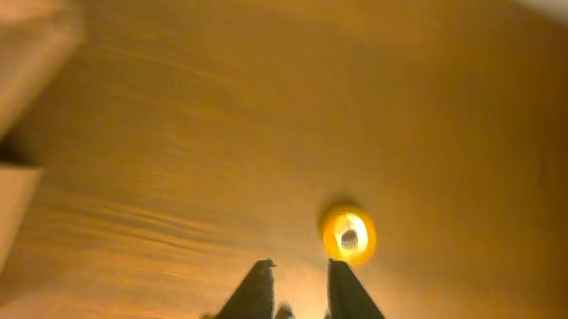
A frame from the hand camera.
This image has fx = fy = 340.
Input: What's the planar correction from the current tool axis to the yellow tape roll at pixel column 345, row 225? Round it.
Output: 5 cm right, 16 cm down
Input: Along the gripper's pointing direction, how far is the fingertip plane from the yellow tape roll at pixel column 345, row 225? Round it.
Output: 23 cm
